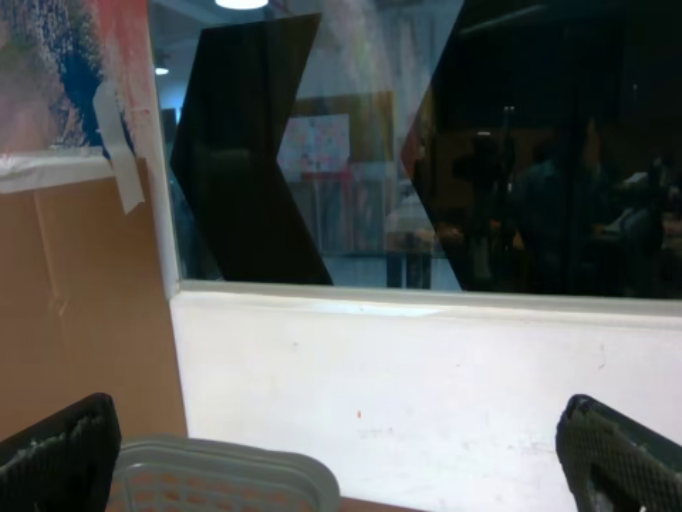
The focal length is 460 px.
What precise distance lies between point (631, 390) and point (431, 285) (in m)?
0.311

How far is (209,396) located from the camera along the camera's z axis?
2.796 ft

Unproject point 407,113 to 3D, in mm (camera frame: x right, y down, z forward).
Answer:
(98, -214, 693)

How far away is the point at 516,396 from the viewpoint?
2.256 ft

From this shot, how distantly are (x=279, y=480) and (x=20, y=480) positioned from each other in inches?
18.93

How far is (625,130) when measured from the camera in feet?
2.019

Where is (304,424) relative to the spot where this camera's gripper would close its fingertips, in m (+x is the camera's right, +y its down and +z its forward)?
(-0.062, 0.262, 0.713)

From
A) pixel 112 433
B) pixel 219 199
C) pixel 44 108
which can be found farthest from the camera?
pixel 219 199

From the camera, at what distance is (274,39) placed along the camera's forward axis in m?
0.728

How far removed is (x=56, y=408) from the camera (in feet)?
1.993

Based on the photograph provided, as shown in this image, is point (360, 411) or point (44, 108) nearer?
point (44, 108)

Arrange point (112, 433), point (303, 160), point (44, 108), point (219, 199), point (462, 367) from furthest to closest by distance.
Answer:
1. point (219, 199)
2. point (303, 160)
3. point (462, 367)
4. point (44, 108)
5. point (112, 433)

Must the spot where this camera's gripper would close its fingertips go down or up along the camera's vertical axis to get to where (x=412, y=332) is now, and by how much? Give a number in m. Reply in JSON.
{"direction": "down", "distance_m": 0.083}

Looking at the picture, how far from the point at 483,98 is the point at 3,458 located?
2.270ft

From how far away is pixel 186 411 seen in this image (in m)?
0.873

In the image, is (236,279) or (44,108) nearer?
(44,108)

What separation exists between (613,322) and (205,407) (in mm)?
694

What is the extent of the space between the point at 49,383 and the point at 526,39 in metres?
0.788

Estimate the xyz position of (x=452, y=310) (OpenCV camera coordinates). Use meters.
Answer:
(0.166, 0.082, 0.693)

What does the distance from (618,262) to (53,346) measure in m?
0.783

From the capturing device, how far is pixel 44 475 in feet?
0.237

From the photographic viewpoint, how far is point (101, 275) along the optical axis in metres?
0.685

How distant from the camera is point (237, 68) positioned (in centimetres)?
75.6

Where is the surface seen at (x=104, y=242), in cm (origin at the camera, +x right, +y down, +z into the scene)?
(-35.7, -2.0, 68.8)

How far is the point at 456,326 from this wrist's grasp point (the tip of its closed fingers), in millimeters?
625

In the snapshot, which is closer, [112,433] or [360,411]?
[112,433]

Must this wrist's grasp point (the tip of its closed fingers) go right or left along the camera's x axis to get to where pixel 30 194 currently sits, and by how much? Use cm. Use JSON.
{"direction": "left", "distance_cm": 39.0}
